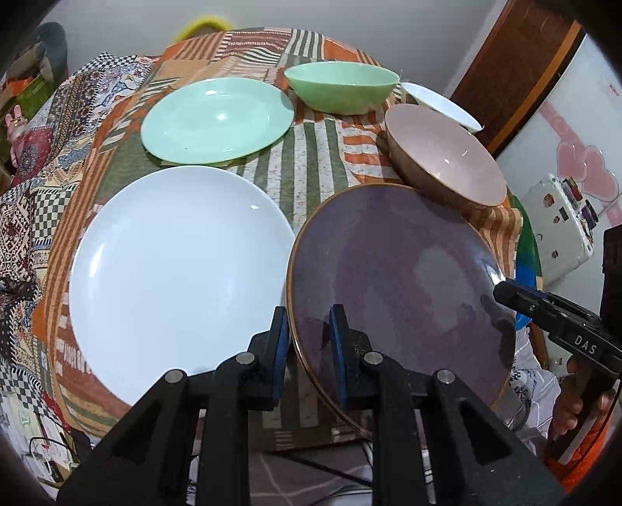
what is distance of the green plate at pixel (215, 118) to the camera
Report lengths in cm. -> 23.8 cm from the camera.
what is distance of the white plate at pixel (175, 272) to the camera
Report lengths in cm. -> 15.5 cm from the camera.
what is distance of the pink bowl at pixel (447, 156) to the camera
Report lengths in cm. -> 24.6 cm from the camera.
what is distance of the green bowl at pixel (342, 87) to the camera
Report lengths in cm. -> 19.9 cm from the camera.
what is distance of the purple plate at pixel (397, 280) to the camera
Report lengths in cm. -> 16.0 cm from the camera.
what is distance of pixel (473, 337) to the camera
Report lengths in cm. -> 14.5 cm from the camera.
